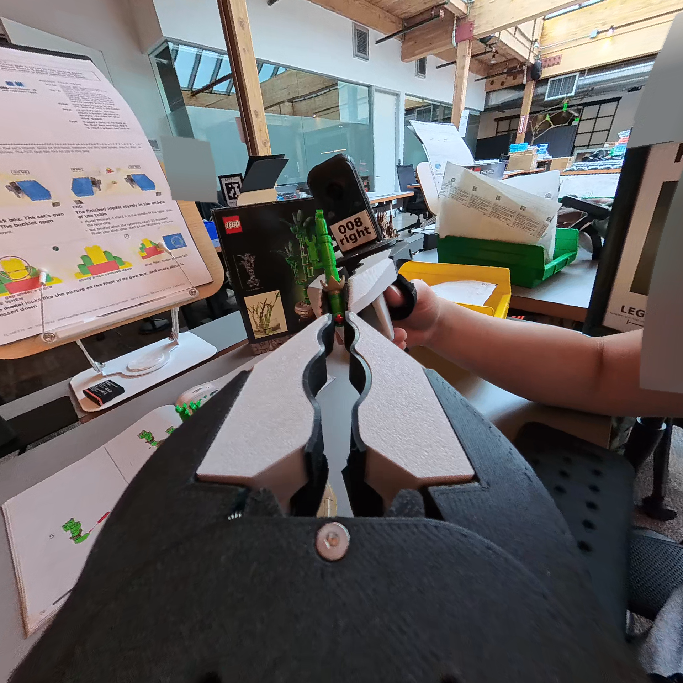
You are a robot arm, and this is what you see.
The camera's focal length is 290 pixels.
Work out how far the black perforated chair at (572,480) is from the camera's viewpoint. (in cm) 27.7 cm
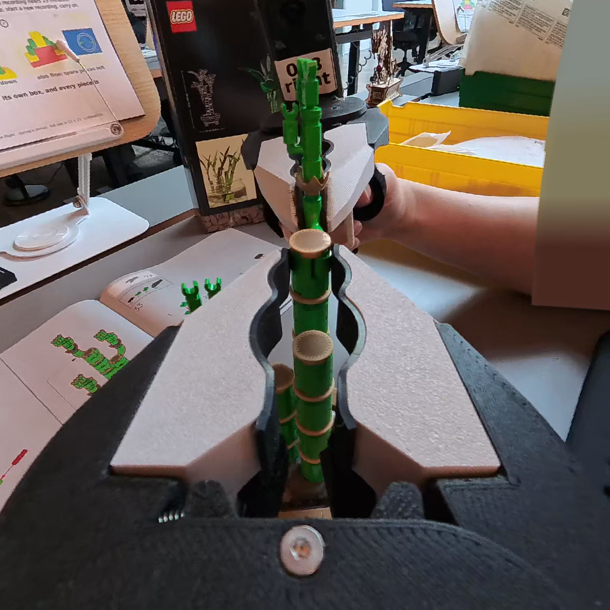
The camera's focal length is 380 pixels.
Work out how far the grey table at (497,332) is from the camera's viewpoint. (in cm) 35.8 cm
